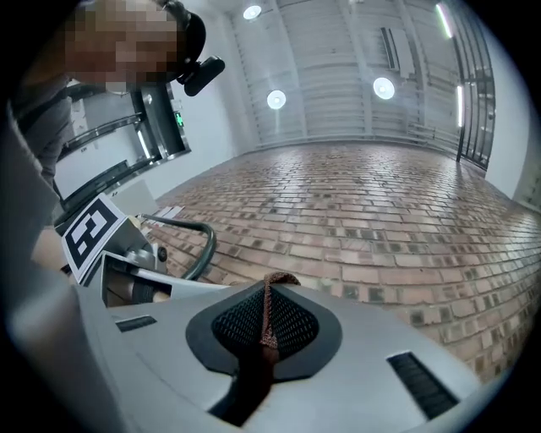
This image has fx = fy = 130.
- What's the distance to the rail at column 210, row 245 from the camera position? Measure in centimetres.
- Estimated at 23.9 centimetres.
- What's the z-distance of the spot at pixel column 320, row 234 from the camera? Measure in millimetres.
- It's 490 millimetres away.
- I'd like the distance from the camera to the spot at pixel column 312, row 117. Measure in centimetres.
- The camera is 327.1 centimetres from the spot at pixel column 312, row 117.
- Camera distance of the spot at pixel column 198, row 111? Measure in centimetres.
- Around 231.3 centimetres.
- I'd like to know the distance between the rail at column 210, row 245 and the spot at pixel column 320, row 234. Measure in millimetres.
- Straight line: 409 millimetres.
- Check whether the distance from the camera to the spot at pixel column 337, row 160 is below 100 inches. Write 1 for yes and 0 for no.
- 1
